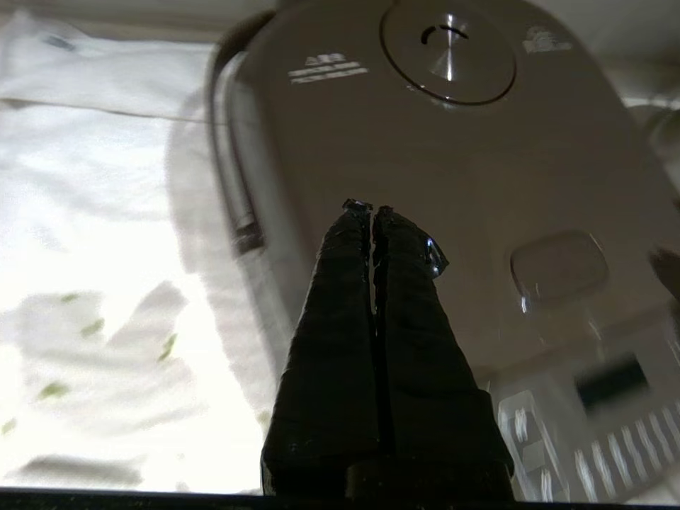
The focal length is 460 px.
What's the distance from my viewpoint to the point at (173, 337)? 14.9in
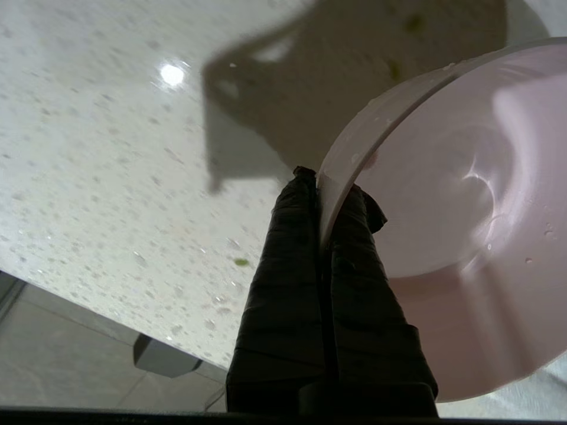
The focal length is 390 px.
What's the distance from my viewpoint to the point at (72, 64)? 6.5in
